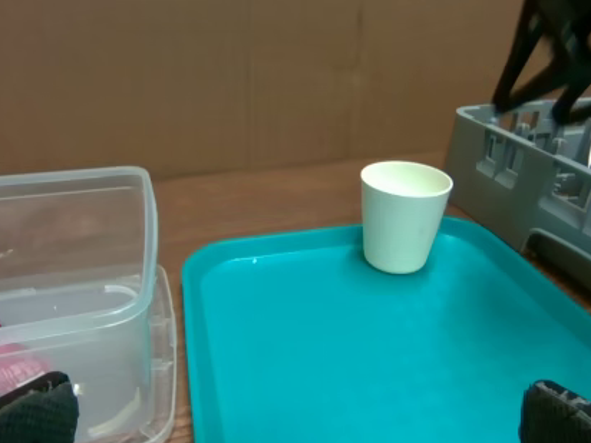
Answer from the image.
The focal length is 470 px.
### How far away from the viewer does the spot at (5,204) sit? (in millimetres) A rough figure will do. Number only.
352

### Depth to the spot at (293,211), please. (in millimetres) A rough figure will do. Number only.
538

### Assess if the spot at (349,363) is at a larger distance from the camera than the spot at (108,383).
Yes

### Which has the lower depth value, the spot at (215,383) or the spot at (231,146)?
spot at (215,383)

